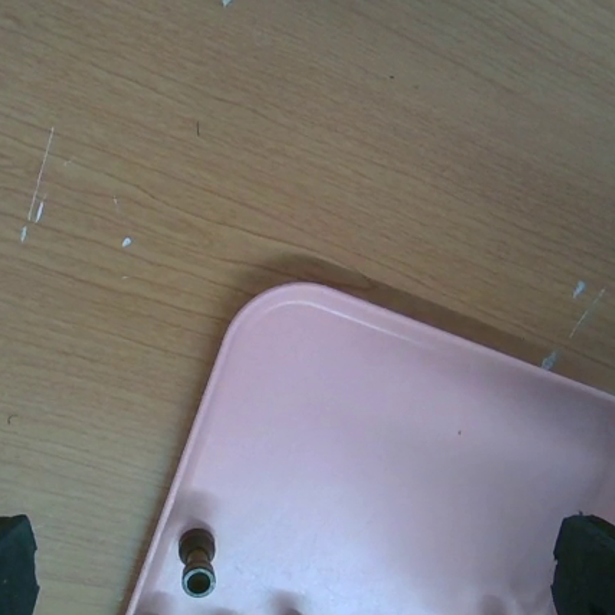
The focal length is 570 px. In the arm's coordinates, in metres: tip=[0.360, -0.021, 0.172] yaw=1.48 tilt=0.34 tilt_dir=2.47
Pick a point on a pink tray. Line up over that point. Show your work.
Pink tray: pixel (385, 471)
Where the gripper would land: (226, 376)
Offset right in the image ≈ 0.075 m
Offset up in the image ≈ -0.049 m
Image right, in the arm's axes = (cos(yaw), sin(yaw)) = (cos(1.48), sin(1.48)) = (0.091, 0.996)
Image up, in the arm's axes = (-sin(yaw), cos(yaw)) = (-0.996, 0.091)
Move = offset right × image right + offset up × image up = 0.075 × (0.091, 0.996) + (-0.049) × (-0.996, 0.091) = (0.056, 0.070) m
Goal = tip + move = (0.360, -0.021) + (0.056, 0.070) = (0.416, 0.049) m
Length of the move = √(0.056² + 0.070²) = 0.090 m
Lined up already (within 0.02 m)? 0.090 ≥ 0.02, so no
